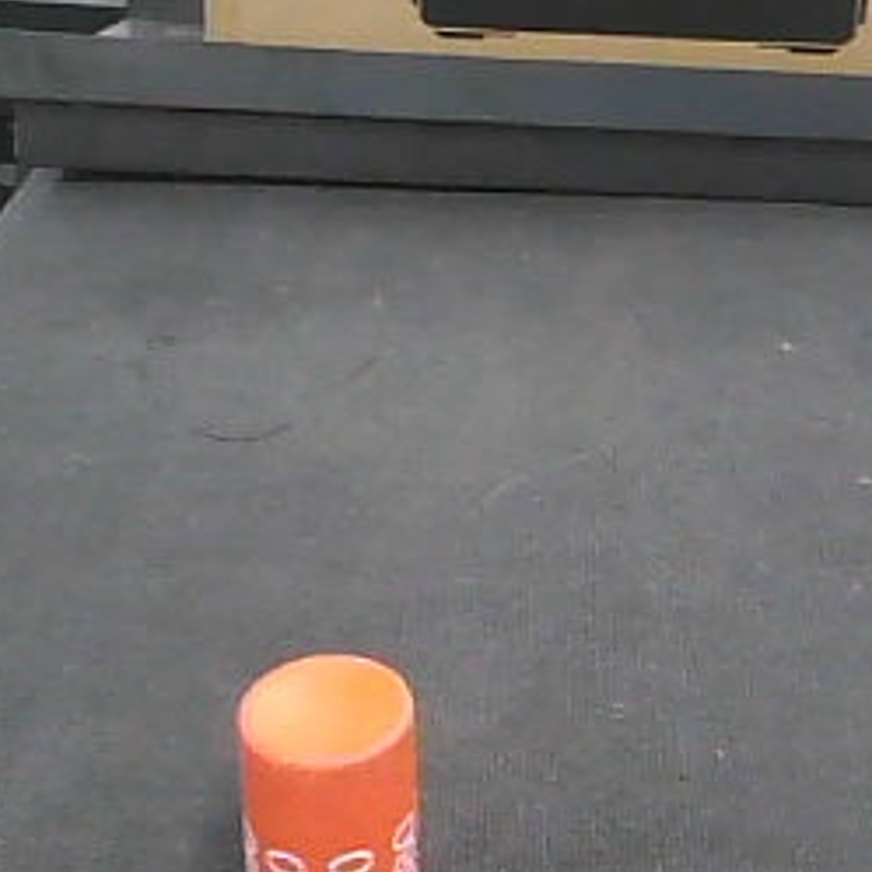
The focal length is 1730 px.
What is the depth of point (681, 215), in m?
0.940
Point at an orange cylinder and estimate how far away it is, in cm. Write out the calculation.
Pixel: (327, 726)
Endpoints: (247, 830), (418, 822)
Apparent size = √((418 − 247)² + (830 − 822)²) = 171 px
Physical size ≈ 4.4 cm
Distance = focal length × physical size / apparent size = 1730 × 4.4 / 171 = 44.5 cm
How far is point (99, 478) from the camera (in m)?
0.690
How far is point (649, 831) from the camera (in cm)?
52.3
